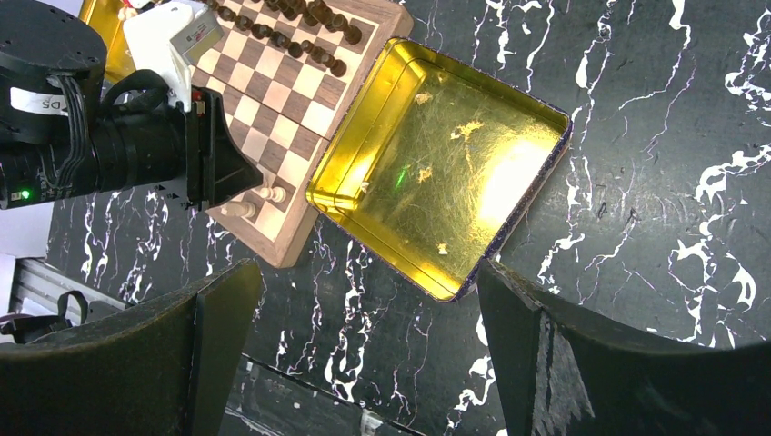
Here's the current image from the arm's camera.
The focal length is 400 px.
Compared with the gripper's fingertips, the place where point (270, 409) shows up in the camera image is lower.
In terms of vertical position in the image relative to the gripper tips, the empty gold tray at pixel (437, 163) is further up.
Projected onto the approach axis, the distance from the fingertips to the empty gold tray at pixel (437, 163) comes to 19.2 cm.
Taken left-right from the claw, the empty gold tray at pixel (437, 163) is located 5.8 cm to the right.
